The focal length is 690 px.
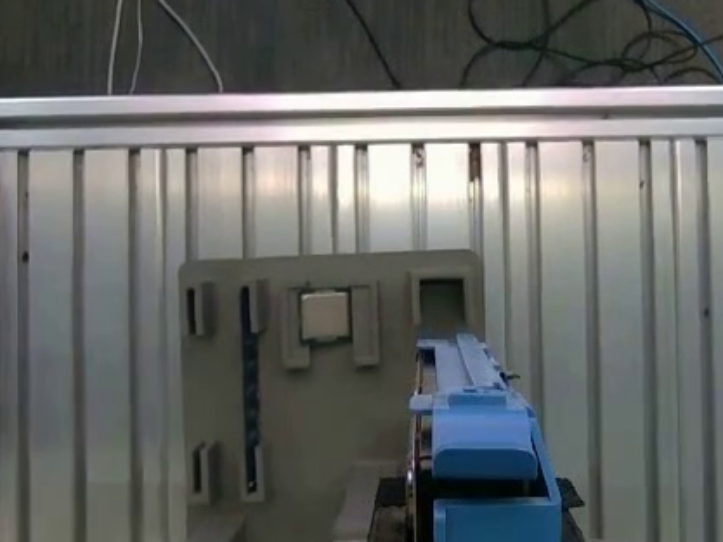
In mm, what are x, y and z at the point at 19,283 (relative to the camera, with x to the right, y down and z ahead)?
(-241, 8, 511)

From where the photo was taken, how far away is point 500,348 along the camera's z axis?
474 millimetres

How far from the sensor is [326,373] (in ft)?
1.56

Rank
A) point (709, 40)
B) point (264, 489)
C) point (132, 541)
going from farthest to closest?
point (709, 40) → point (132, 541) → point (264, 489)

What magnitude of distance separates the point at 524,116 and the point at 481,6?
92.2 centimetres

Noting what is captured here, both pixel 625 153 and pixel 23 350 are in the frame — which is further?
pixel 23 350

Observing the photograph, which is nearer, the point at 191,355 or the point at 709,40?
the point at 191,355

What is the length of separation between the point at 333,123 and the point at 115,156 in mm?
155

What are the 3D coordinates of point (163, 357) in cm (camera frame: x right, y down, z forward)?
(-13.7, 6.0, 49.7)

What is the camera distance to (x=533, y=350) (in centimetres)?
47.7

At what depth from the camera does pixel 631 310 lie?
1.535 ft

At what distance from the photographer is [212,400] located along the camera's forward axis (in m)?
0.48

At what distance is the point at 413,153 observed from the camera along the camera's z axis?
0.48 meters

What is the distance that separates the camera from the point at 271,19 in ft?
4.38

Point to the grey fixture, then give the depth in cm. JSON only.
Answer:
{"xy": [326, 409], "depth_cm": 47.7}

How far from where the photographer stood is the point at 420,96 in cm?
48.0

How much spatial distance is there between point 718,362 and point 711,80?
39.83 inches

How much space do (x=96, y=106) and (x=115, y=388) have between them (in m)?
0.20

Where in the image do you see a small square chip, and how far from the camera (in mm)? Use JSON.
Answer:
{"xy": [326, 319], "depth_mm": 469}
